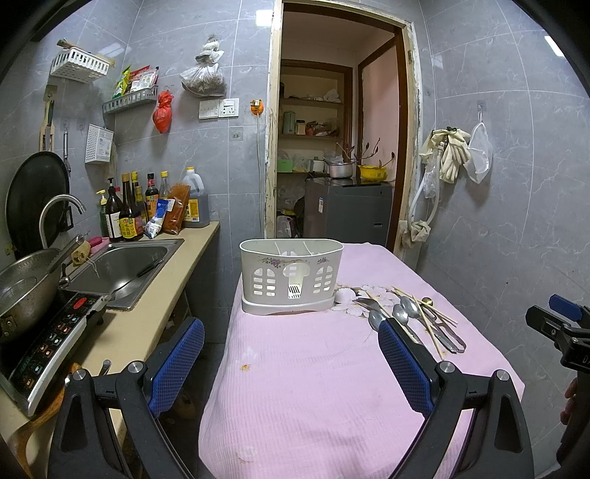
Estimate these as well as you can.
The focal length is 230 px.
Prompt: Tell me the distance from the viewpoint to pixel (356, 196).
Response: approximately 1391 mm

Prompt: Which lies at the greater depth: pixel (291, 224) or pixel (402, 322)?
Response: pixel (291, 224)

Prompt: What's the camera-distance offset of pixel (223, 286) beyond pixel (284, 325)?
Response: approximately 704 mm

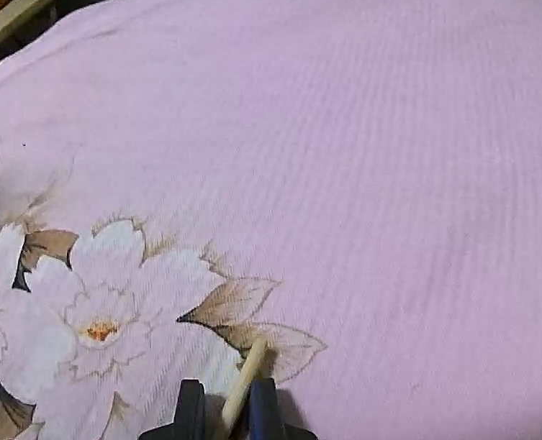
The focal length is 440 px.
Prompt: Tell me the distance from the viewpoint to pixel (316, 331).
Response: approximately 131 mm

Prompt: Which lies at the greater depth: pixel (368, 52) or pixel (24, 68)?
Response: pixel (24, 68)

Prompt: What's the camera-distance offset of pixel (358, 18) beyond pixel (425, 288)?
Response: approximately 113 mm

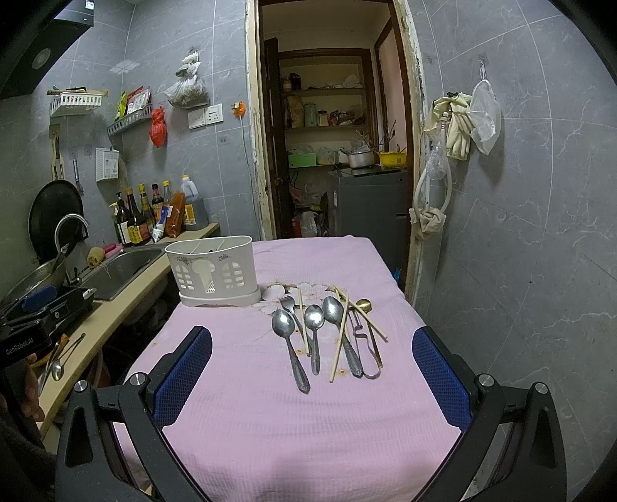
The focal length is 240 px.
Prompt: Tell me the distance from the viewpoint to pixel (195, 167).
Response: approximately 935 mm

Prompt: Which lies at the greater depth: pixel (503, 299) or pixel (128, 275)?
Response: pixel (128, 275)

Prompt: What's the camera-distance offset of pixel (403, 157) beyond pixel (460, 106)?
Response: approximately 770 mm

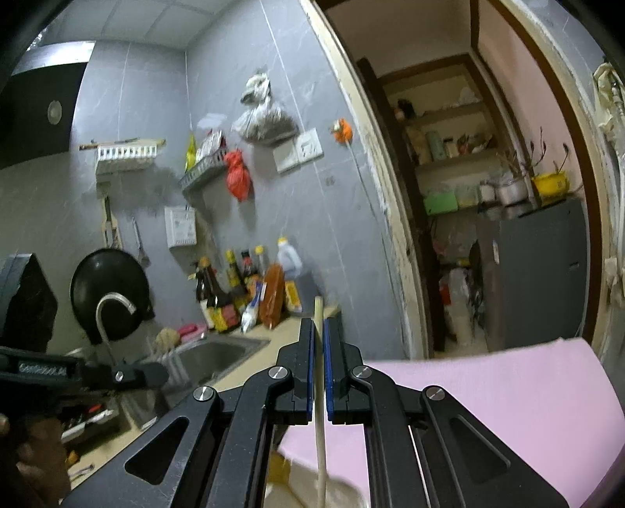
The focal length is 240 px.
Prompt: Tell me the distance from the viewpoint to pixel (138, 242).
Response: approximately 721 mm

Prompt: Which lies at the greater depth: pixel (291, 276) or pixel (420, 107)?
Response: pixel (420, 107)

